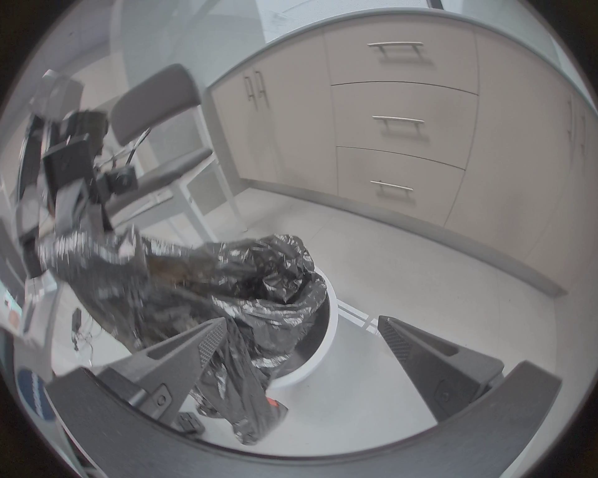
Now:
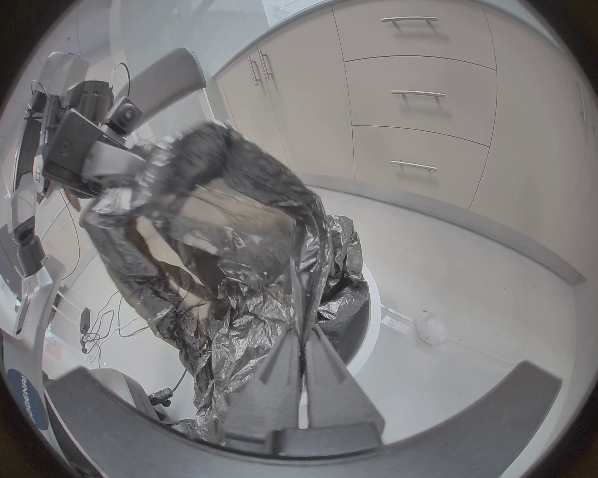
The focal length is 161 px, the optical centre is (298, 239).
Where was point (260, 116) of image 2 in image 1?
[252, 130]
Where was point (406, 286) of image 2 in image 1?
[379, 297]
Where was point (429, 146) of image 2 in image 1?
[407, 168]
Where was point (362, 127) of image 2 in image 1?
[346, 149]
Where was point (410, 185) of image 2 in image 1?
[388, 203]
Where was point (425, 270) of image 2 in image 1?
[398, 283]
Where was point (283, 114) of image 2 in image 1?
[273, 131]
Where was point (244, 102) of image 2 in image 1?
[237, 115]
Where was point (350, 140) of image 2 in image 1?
[334, 160]
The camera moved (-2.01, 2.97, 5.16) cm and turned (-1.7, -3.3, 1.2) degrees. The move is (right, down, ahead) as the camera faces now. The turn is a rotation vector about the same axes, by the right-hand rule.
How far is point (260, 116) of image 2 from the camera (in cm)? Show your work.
In image 1: (252, 130)
Lens distortion: too large to triangulate
Estimated depth ≈ 69.6 cm
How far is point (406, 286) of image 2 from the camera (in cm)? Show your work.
In image 1: (379, 297)
Lens distortion: too large to triangulate
Estimated depth ≈ 39.3 cm
